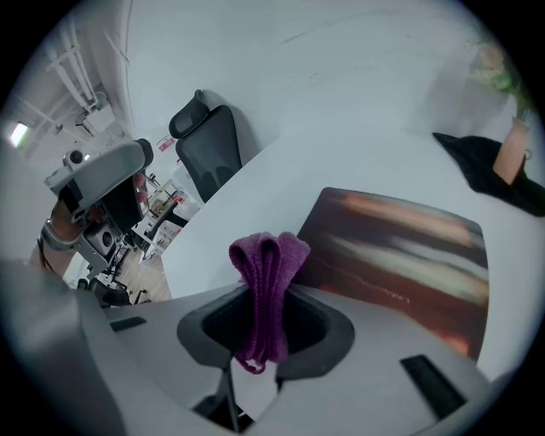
Are the camera and the folded purple knit cloth at 267,273 separated by more than 5 cm?
yes

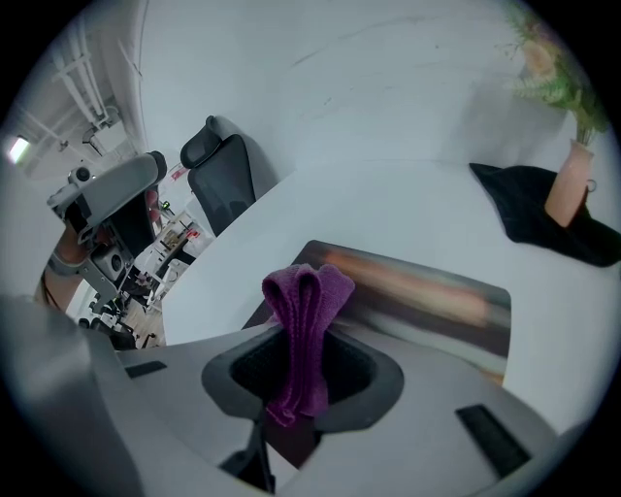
Are the camera and the spot at 239,326 separated by more than 6 cm?
yes

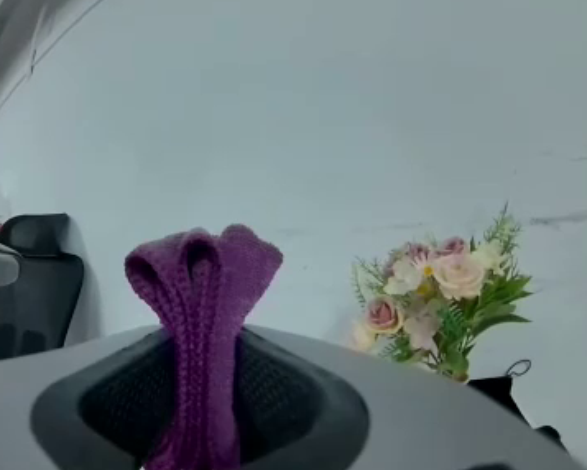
Are the camera and the spot at 314,107 separated by more than 70 cm?
no

